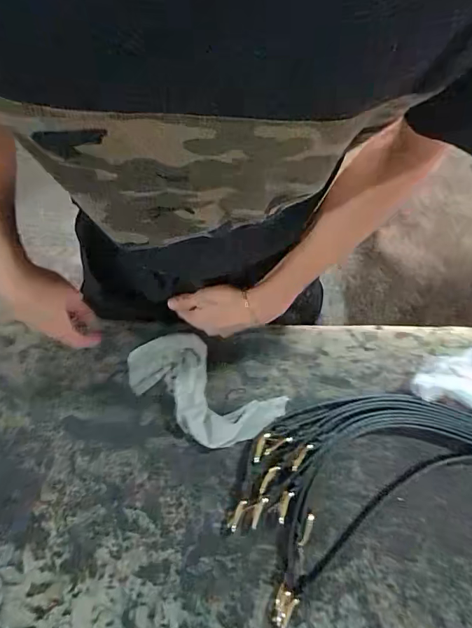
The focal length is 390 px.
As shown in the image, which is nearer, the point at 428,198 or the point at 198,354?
the point at 198,354

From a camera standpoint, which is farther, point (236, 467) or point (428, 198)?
point (428, 198)

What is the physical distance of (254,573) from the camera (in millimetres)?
516

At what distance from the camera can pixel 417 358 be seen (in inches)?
22.41

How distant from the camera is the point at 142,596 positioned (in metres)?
0.507

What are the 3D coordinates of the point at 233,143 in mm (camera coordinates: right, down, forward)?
(-1, -99, 230)

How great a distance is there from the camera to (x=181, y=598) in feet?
1.670

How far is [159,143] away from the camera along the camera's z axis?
0.230 m

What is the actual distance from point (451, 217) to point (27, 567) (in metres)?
1.628

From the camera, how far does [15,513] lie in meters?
0.527

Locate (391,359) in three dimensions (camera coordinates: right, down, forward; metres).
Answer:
(0.226, 0.067, 0.574)

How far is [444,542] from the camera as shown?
521 mm

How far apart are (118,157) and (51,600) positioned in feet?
1.826

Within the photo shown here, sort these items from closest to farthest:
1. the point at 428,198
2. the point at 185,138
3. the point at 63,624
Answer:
the point at 185,138, the point at 63,624, the point at 428,198

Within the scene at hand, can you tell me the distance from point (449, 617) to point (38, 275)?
2.138 feet

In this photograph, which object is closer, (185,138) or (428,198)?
(185,138)

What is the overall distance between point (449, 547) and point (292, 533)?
0.213 m

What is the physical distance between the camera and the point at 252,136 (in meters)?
0.224

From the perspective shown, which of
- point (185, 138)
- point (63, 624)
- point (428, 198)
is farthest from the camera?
point (428, 198)

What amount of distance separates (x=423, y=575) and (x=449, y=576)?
3.3 cm

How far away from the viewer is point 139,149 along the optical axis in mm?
235

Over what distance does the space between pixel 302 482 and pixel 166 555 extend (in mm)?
204

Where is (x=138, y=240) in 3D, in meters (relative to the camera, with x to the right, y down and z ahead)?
(-0.083, -0.062, 0.334)
